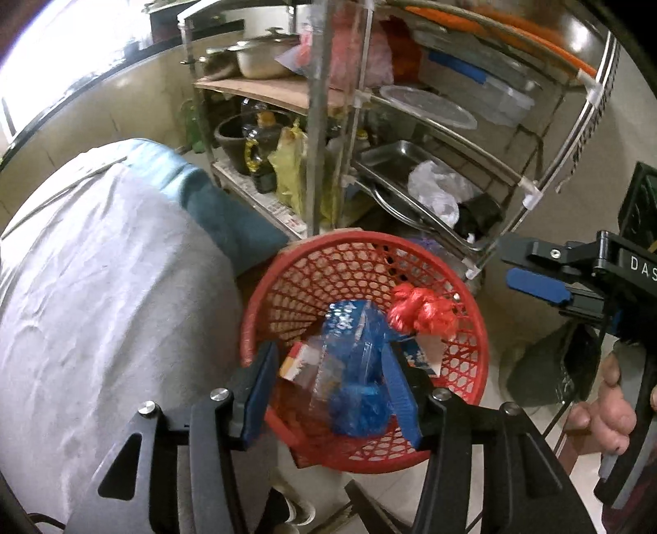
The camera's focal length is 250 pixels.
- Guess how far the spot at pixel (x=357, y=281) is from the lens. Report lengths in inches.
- 12.9 inches
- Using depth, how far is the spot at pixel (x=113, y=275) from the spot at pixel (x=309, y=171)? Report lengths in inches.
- 16.5 inches
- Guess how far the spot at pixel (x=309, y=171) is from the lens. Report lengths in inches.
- 19.2 inches
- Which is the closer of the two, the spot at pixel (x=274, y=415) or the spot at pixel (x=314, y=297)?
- the spot at pixel (x=274, y=415)
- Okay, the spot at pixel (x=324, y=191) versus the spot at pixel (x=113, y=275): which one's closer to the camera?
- the spot at pixel (x=113, y=275)
